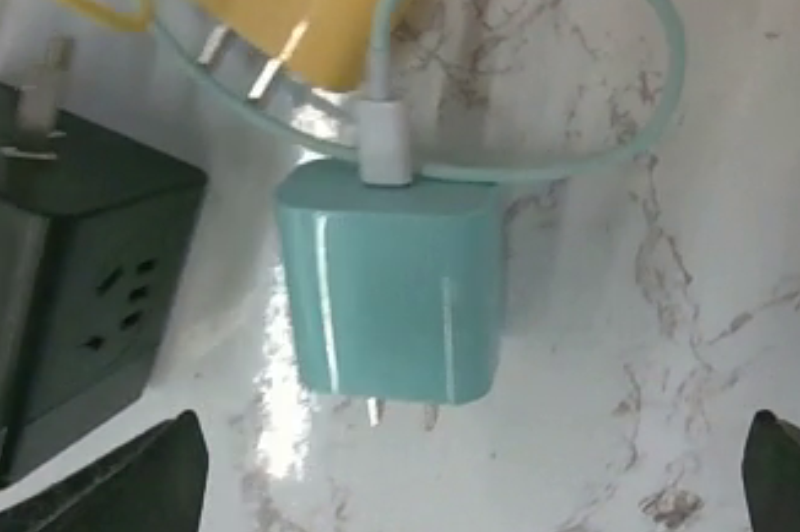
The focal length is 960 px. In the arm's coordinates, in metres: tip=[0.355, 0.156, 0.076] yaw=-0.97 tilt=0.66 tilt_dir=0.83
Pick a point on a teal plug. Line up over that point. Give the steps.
Teal plug: pixel (393, 268)
Spot straight below the gripper: (526, 333)
Gap right in the image: about -0.021 m
Gap up in the image: about 0.021 m
Image right, in the arm's axes = (cos(yaw), sin(yaw)) = (cos(-0.97), sin(-0.97)) = (0.565, -0.825)
Image up, in the arm's axes = (-sin(yaw), cos(yaw)) = (0.825, 0.565)
Move = gap right * image right + gap up * image up = -0.021 * (0.565, -0.825) + 0.021 * (0.825, 0.565) = (0.005, 0.029) m
Goal = tip + move = (0.355, 0.156) + (0.005, 0.029) = (0.360, 0.185) m
Length of the move = sqrt(0.005^2 + 0.029^2) = 0.029 m
Lined up already (within 0.02 m)? 0.029 >= 0.02, so no
